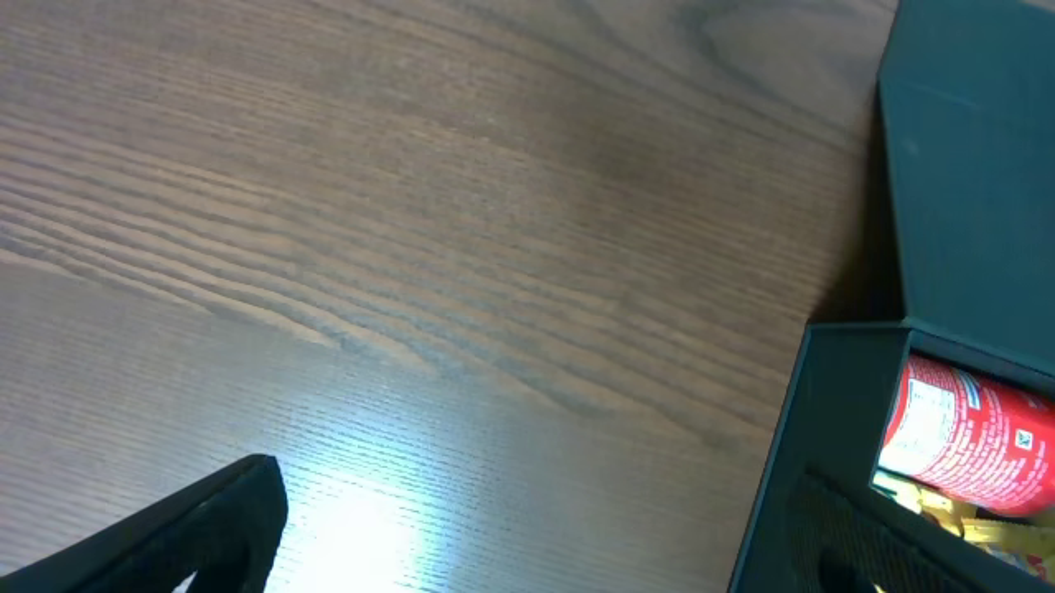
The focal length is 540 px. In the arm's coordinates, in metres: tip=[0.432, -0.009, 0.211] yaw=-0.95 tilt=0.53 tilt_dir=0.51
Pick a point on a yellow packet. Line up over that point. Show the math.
Yellow packet: pixel (1019, 544)
Spot straight below the gripper: (504, 382)
Gap right in the image ≈ 0.275 m
Gap up in the image ≈ -0.082 m
Image right, in the arm's axes = (cos(yaw), sin(yaw)) = (cos(-0.95), sin(-0.95)) = (0.582, -0.813)
Image up, in the arm's axes = (-sin(yaw), cos(yaw)) = (0.813, 0.582)
Move = gap right × image right + gap up × image up = 0.275 × (0.582, -0.813) + (-0.082) × (0.813, 0.582) = (0.093, -0.271) m
New position = tip + move = (0.432, -0.009) + (0.093, -0.271) = (0.525, -0.280) m
Distance to move = √(0.093² + (-0.271)²) = 0.287 m
Lined up already (within 0.02 m)? 0.287 ≥ 0.02, so no
